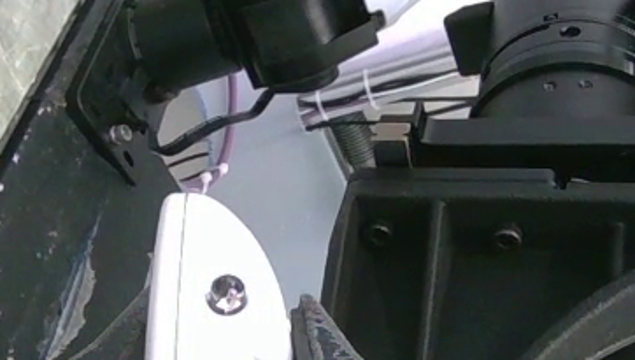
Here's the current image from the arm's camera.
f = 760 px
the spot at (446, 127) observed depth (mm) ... 191
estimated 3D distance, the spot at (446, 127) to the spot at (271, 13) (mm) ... 257
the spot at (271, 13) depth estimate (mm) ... 428
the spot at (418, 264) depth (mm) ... 181
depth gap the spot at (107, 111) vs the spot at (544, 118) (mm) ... 228
